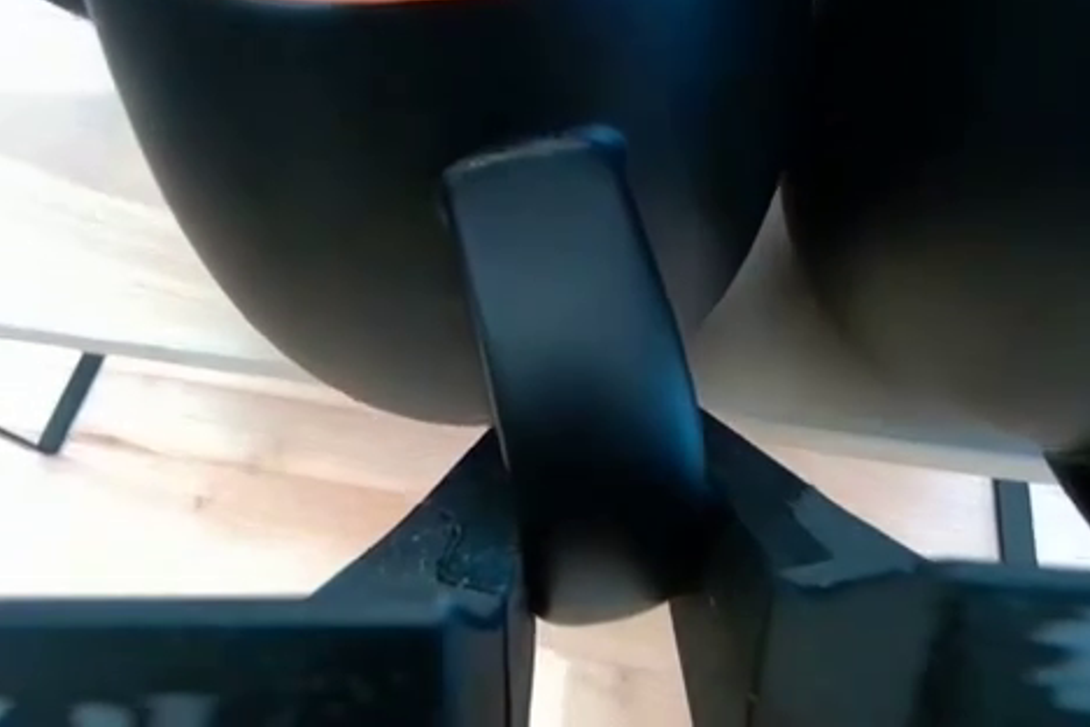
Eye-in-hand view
Length of the handle at 571,311 (longest side)? -> 5.1 cm
how wide the handle at 571,311 is? -> 1.9 cm
What distance is the handle at 571,311 from the camera at? -> 7.3 cm
